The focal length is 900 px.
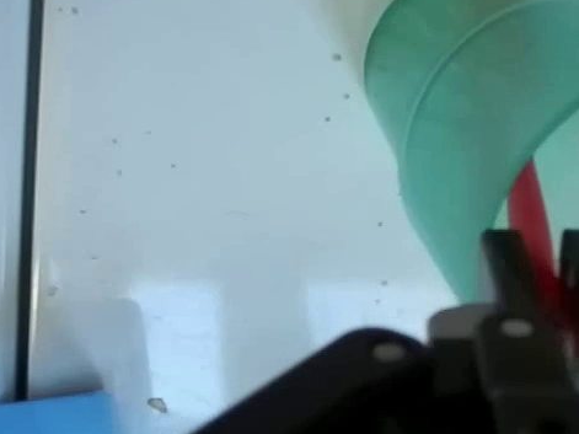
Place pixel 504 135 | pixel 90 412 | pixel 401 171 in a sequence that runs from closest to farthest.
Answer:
1. pixel 504 135
2. pixel 401 171
3. pixel 90 412

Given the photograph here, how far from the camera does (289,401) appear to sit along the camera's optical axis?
110mm

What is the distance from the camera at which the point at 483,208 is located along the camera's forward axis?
17.6cm

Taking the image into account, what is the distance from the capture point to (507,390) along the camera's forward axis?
0.105 meters

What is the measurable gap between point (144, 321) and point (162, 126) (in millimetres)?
76

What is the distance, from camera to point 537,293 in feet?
0.455

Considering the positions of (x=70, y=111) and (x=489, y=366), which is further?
(x=70, y=111)

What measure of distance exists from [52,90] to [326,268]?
115mm

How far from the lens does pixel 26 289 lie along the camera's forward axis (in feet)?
1.043

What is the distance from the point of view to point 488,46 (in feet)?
0.682

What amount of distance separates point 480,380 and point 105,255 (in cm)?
22.0

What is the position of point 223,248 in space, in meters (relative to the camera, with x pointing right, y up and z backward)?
(-0.023, -0.011, -0.324)

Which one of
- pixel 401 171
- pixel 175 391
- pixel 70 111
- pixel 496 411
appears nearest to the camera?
pixel 496 411

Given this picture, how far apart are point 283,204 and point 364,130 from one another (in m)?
0.039

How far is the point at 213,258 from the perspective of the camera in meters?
0.326

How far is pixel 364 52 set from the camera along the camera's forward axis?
300 millimetres

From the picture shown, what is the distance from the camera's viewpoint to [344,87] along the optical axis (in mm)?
305

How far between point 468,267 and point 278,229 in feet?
0.492

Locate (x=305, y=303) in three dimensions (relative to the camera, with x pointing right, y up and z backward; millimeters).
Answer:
(6, -32, -341)

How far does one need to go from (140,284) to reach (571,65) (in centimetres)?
19.0

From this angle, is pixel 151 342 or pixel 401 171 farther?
pixel 151 342

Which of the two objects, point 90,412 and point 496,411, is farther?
point 90,412

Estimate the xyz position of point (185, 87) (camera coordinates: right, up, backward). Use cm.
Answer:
(-3.3, 4.2, -29.5)
